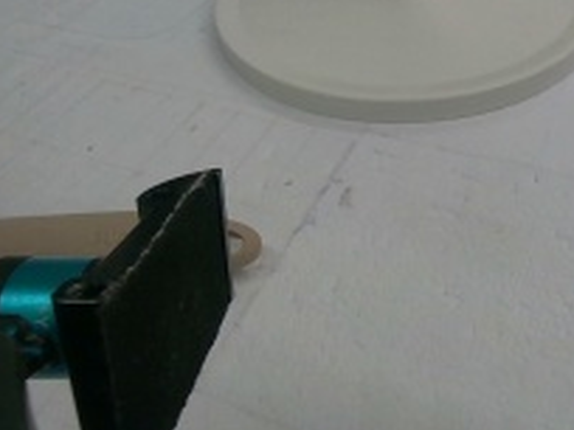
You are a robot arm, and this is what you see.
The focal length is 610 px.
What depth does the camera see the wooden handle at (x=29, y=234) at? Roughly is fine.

9 inches

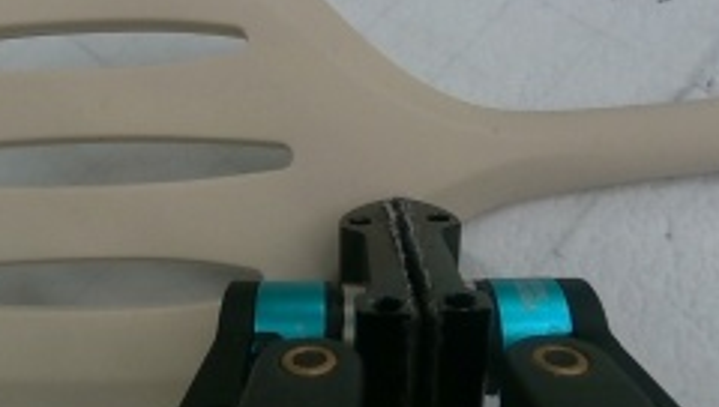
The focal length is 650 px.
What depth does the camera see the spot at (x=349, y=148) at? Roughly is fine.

4 inches

